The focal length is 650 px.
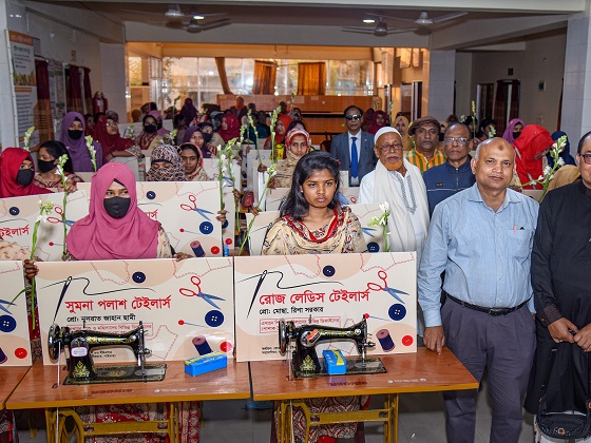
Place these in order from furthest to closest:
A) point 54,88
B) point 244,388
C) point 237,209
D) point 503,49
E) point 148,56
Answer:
point 148,56, point 503,49, point 54,88, point 237,209, point 244,388

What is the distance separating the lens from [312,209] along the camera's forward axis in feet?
10.5

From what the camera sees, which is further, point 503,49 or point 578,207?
point 503,49

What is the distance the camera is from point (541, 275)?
9.22 ft

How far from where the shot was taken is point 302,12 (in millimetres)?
12086

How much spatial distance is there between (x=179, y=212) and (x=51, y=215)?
877 millimetres

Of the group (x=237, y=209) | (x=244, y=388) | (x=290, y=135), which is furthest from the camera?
(x=290, y=135)

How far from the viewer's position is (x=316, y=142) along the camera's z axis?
1716 centimetres

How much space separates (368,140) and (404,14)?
582 centimetres

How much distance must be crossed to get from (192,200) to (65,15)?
23.0 feet

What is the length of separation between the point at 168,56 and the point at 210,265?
19189mm

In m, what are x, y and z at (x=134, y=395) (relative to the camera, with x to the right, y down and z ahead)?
(-0.62, 0.67, 2.49)

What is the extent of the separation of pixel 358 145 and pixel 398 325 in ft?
15.3

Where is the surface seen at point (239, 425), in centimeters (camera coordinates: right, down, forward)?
(-33, 120, 379)

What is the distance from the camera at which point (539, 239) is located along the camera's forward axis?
9.20ft

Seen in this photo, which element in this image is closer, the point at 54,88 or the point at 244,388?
the point at 244,388

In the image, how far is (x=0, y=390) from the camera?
253 centimetres

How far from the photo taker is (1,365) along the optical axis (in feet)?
8.99

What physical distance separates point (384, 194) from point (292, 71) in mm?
17981

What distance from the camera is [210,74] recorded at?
21655 millimetres

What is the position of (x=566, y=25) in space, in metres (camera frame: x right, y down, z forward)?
(3.98, -2.88, 9.40)

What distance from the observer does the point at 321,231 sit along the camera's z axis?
3177 millimetres

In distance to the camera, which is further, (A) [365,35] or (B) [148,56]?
(B) [148,56]
